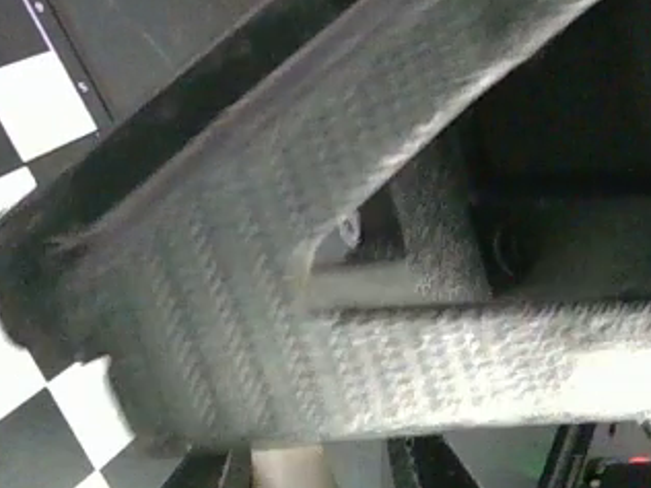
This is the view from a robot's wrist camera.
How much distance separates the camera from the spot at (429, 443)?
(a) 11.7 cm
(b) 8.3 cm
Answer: (b) 8.3 cm
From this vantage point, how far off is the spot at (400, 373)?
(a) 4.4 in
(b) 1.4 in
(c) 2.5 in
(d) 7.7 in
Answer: (c) 2.5 in
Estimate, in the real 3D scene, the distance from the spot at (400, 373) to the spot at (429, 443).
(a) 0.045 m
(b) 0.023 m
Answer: (b) 0.023 m
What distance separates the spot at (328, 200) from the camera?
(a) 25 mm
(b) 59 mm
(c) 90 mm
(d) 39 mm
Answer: (b) 59 mm
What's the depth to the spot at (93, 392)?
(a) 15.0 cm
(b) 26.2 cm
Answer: (b) 26.2 cm
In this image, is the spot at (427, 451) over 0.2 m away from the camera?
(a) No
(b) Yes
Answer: (a) No
